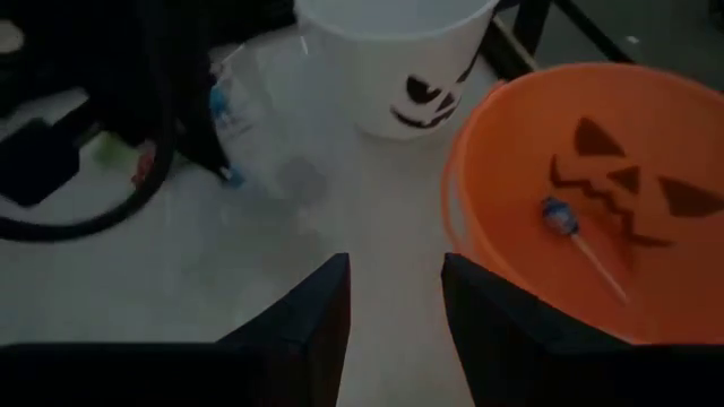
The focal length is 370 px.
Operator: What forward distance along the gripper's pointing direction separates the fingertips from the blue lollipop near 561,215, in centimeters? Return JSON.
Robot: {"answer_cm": 14.5}
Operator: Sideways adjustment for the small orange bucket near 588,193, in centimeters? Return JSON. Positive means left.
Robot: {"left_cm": -14.6}
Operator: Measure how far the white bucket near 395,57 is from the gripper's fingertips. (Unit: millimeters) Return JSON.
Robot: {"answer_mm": 167}
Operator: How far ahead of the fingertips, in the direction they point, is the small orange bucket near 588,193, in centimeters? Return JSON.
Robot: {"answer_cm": 14.8}
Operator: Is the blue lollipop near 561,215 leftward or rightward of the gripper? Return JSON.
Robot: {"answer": "right"}
